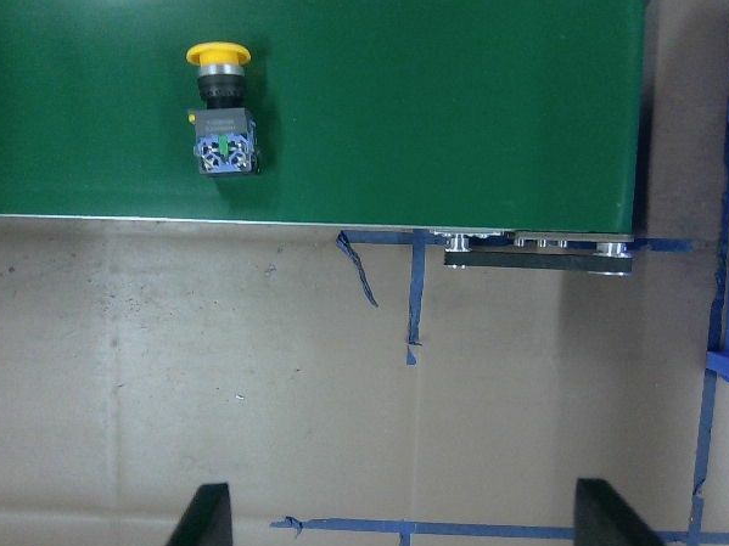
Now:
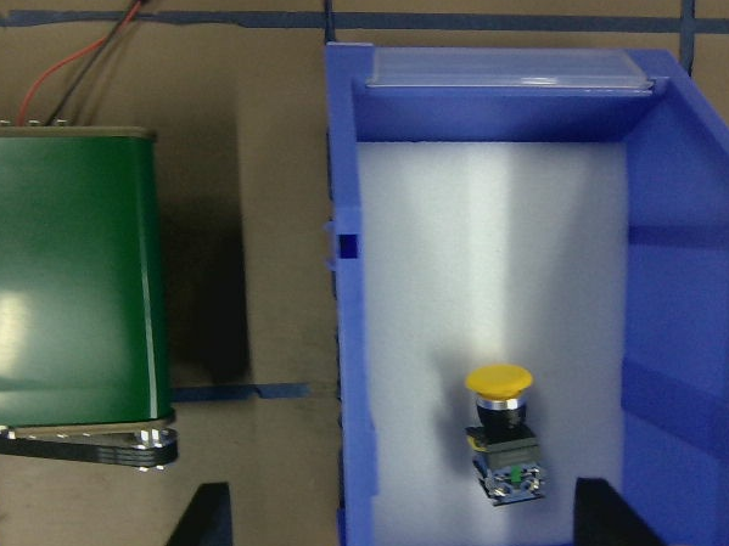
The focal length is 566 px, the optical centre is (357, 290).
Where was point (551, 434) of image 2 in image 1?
out of view
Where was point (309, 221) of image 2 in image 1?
[710, 98]
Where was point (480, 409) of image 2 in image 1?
out of view
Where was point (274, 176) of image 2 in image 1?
[685, 58]
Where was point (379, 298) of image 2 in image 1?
out of view
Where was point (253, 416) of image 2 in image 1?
[643, 266]
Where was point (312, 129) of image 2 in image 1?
[721, 19]
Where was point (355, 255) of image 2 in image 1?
out of view
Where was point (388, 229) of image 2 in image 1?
out of view
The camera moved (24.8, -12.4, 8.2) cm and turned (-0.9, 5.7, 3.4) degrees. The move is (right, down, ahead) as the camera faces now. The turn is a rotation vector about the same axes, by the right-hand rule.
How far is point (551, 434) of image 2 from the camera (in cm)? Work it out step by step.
Same point in image 1: out of view, so can't triangulate
Depth by eye: about 36.5 cm
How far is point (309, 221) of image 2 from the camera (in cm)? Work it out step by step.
Same point in image 1: (710, 98)
Lens distortion: small
Without the rotation = (710, 98) rotated by (0.9, -5.7, -3.4) degrees = (626, 81)
Disparity in x = 626 - 309 = 317 px
Pixels from centre = 626 - 357 = 269 px
Depth = (focal length * move right - pixels from centre * move ahead) / disparity = (566 * 24.8 - 269 * 8.2) / 317 = (14036.8 - 2205.8) / 317 = 11831 / 317 = 37.3 cm
